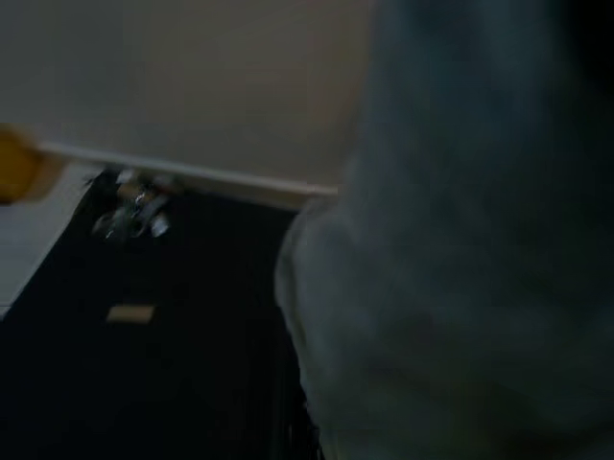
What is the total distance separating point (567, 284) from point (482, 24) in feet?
0.17

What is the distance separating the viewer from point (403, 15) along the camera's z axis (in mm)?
81

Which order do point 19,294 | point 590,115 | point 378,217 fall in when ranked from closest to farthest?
point 590,115 < point 378,217 < point 19,294

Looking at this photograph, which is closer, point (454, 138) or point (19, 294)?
point (454, 138)

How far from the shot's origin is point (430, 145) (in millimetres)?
80

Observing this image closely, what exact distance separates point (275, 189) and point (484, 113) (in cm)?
81.7

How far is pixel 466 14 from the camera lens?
0.244 feet

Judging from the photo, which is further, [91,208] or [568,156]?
[91,208]

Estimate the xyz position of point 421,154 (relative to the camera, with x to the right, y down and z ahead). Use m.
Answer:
(0.024, -0.015, 0.081)

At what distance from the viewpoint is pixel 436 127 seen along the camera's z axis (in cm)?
7.8

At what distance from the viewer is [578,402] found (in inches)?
2.88

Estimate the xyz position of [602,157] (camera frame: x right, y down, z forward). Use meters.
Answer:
(0.052, -0.012, 0.067)

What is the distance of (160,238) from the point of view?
1.03 m

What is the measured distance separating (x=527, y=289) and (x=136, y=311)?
100.4cm

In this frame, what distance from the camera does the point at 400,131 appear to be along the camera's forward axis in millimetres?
84

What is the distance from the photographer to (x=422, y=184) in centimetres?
8.2

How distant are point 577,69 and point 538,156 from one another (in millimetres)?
20

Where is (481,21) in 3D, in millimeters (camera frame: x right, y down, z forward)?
(33, -39, 73)

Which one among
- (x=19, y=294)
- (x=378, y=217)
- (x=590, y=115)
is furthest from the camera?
(x=19, y=294)

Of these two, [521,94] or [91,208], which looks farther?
[91,208]

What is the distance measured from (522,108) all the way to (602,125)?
0.043ft

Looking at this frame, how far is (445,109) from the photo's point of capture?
0.08m
